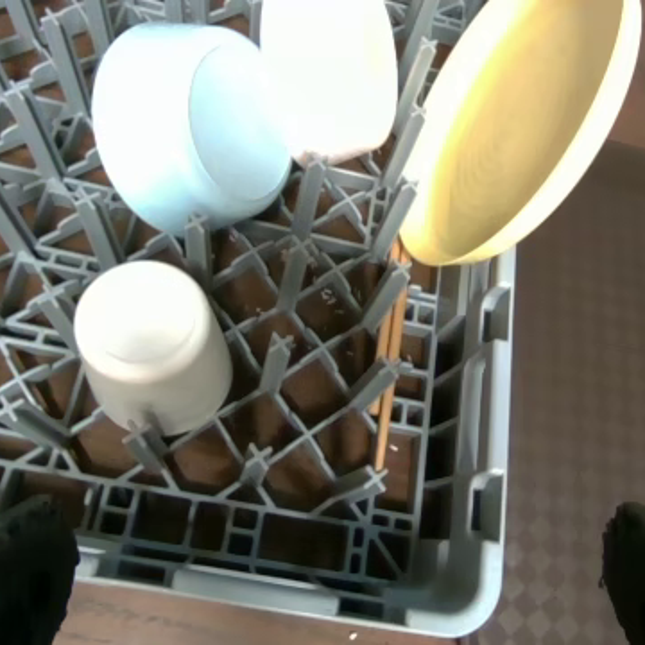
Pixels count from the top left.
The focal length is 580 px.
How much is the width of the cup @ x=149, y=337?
2.3 in.
